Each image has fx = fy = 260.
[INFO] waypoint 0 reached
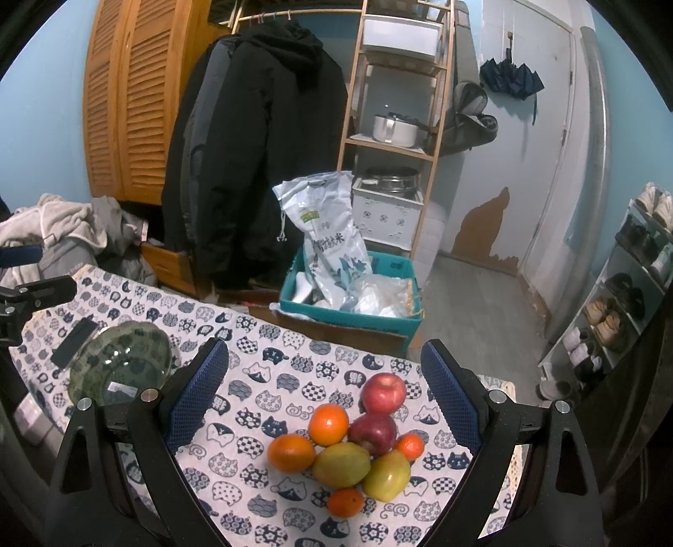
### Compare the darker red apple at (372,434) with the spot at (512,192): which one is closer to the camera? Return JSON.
{"answer": "darker red apple at (372,434)"}

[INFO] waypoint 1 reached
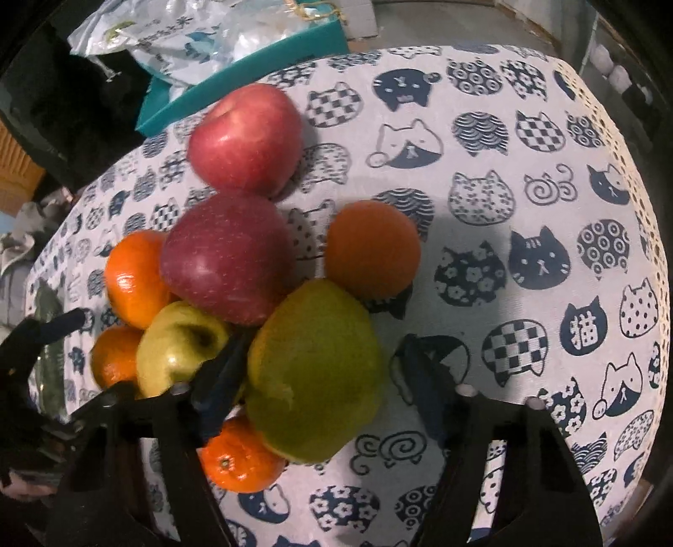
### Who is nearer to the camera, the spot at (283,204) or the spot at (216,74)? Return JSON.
{"answer": "spot at (283,204)"}

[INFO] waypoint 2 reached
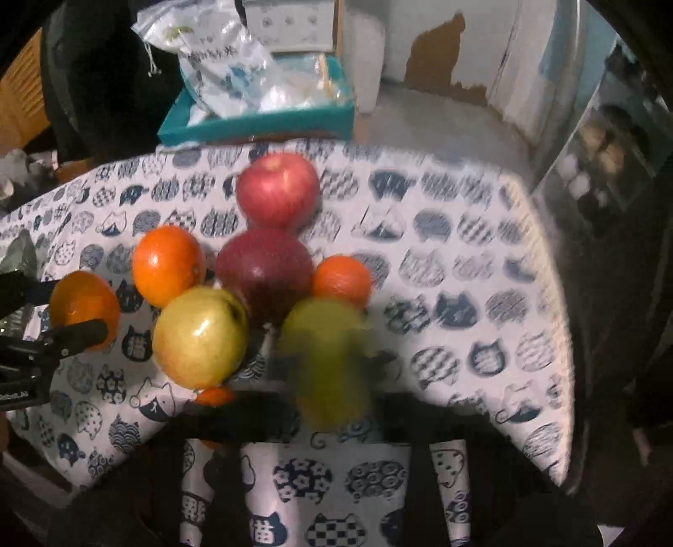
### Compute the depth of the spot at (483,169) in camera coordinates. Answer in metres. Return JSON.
{"answer_m": 0.244}

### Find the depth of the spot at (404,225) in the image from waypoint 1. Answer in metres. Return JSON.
{"answer_m": 0.105}

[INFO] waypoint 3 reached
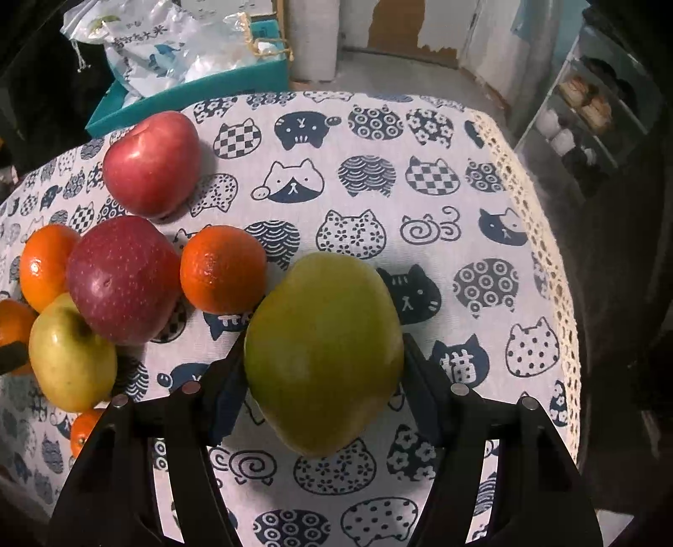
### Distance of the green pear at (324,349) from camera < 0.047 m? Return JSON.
{"answer": false}

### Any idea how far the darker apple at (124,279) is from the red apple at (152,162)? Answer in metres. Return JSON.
{"answer_m": 0.071}

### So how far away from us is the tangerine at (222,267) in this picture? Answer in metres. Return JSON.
{"answer_m": 0.108}

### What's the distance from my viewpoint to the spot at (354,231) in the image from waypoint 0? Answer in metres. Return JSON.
{"answer_m": 0.730}

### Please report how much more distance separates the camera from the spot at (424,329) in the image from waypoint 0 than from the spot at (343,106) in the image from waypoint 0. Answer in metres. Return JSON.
{"answer_m": 0.261}

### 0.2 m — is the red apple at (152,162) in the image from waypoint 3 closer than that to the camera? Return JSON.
{"answer": true}

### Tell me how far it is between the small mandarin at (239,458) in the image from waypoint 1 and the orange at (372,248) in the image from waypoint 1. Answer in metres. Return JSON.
{"answer_m": 0.117}

